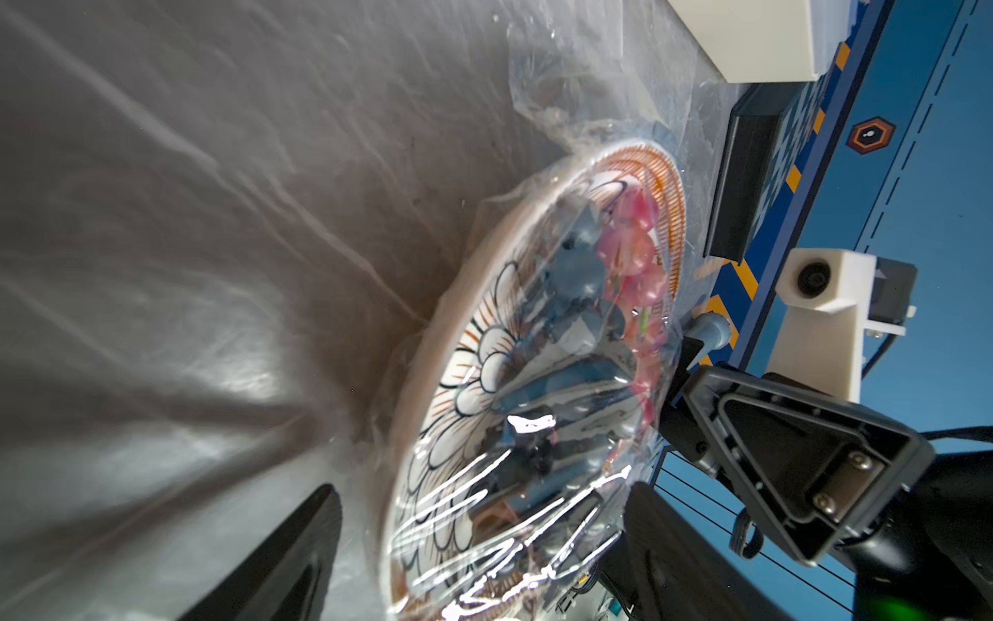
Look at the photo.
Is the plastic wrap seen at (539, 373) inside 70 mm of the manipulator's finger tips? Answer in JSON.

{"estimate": true}

